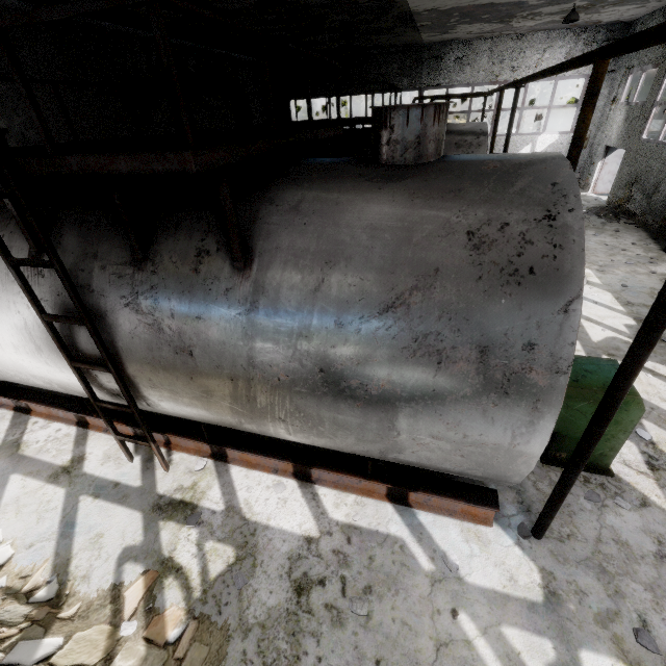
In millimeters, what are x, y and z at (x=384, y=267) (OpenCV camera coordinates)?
(409, -516, 2643)

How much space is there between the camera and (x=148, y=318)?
3.26m

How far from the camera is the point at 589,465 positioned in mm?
4438

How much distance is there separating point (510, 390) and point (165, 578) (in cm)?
405

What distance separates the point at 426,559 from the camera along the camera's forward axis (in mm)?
3668

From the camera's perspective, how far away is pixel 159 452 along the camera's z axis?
171 inches

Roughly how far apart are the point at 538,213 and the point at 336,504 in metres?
3.83

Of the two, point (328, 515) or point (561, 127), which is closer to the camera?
point (328, 515)

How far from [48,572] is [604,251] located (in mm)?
14792

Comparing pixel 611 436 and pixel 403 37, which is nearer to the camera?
pixel 611 436

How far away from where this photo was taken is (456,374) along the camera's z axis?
2557 millimetres

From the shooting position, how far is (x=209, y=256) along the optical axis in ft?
10.0

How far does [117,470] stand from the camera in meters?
4.82

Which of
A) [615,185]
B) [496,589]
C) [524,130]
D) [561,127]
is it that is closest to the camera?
[496,589]

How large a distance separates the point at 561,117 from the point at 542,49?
5104cm

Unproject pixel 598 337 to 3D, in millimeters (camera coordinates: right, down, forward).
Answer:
(5492, 97, 6879)

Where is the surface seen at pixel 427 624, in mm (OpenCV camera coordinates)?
(906, 2808, 3203)

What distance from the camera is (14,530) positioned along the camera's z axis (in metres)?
4.18

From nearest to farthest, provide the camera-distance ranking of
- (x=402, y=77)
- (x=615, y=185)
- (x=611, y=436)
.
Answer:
(x=611, y=436) < (x=615, y=185) < (x=402, y=77)

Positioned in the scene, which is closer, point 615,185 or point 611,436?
point 611,436

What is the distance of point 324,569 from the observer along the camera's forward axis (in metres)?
3.64

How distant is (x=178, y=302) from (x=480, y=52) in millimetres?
21537

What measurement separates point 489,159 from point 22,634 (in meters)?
6.12
